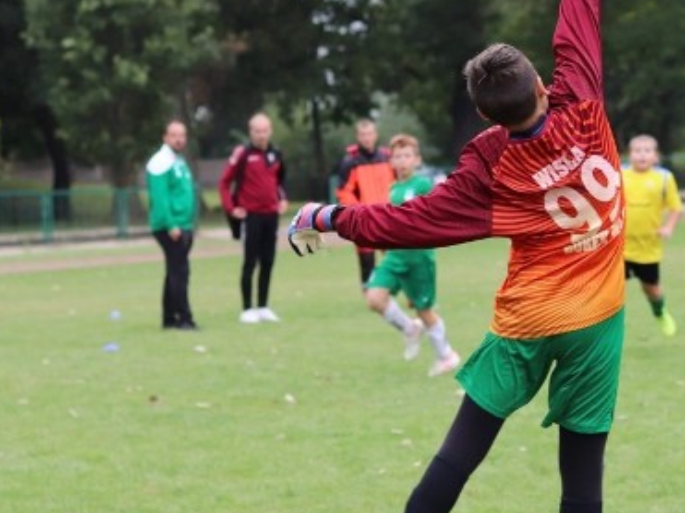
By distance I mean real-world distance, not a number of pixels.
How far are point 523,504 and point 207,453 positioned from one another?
2.61 meters

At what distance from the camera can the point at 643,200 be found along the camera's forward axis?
15.4 metres

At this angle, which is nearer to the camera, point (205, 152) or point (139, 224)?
point (139, 224)

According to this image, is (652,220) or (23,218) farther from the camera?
(23,218)

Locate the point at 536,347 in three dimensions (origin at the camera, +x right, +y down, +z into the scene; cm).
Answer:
(63, 30, 606)

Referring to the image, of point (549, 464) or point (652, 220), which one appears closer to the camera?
point (549, 464)

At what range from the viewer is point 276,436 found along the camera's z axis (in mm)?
11670

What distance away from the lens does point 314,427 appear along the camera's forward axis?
471 inches

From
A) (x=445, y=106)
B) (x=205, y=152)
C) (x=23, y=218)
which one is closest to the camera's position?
(x=23, y=218)

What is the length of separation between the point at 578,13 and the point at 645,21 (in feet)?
151

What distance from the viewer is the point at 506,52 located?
19.5ft

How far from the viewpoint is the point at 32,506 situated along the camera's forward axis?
383 inches

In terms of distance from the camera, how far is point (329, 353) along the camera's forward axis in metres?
16.3

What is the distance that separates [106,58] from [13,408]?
31.2 m

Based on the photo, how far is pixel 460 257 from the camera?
3123cm

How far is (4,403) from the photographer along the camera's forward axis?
45.5 feet

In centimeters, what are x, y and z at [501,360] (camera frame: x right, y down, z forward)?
(52, 34, 609)

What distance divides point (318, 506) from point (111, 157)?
119 feet

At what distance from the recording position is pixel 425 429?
38.4ft

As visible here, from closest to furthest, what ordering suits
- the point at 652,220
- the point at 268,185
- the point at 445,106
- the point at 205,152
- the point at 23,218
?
1. the point at 652,220
2. the point at 268,185
3. the point at 23,218
4. the point at 445,106
5. the point at 205,152

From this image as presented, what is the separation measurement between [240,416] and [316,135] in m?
42.1

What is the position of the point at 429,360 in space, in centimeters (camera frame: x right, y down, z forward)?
(72, 87, 1543)

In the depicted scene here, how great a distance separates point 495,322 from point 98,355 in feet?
36.6
